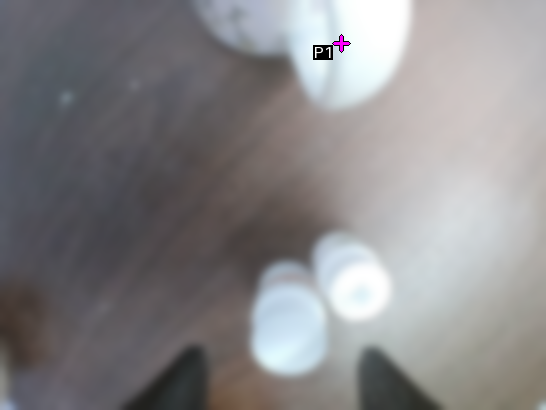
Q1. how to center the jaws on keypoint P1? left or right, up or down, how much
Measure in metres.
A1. 0.011 meters to the right and 0.097 meters up

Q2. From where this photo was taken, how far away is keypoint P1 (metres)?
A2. 0.050 meters

